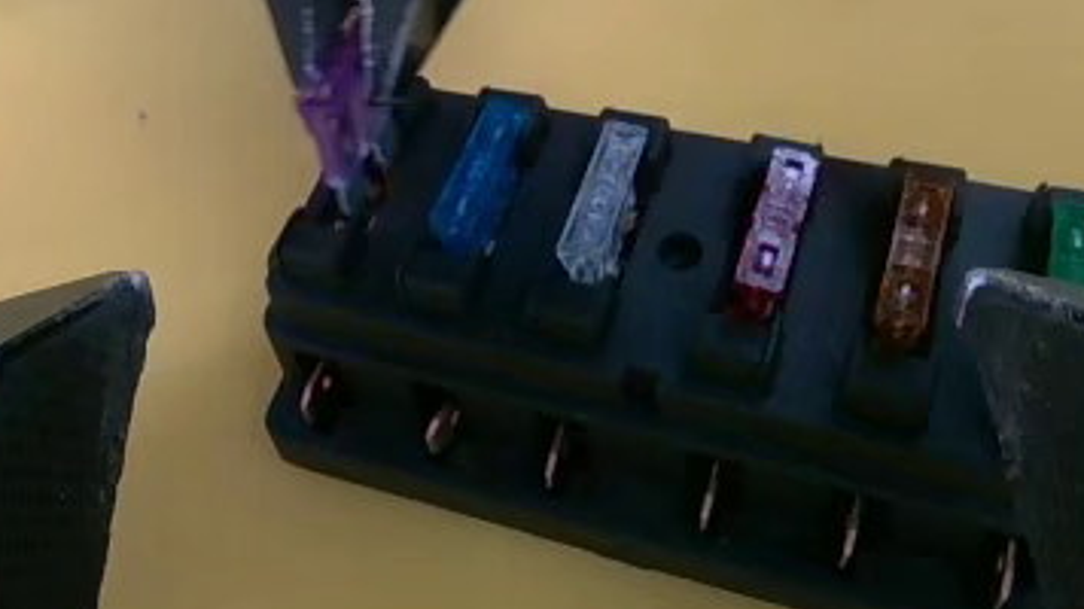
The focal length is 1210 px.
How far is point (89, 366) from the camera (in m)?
0.088
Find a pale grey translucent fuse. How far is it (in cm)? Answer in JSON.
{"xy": [607, 199], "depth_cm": 13.7}
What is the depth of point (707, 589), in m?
0.136
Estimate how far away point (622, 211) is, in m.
0.137
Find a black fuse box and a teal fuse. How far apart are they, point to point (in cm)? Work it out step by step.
Black fuse box: pixel (802, 467), depth ≈ 12.3 cm
Teal fuse: pixel (464, 217), depth ≈ 13.6 cm
Offset across the image ≈ 4.3 cm
Depth offset = 13.6 − 12.3 = 1.3 cm
Distance = √(offset across the image² + depth offset²) = √(4.3² + 1.3²) = 4.5 cm
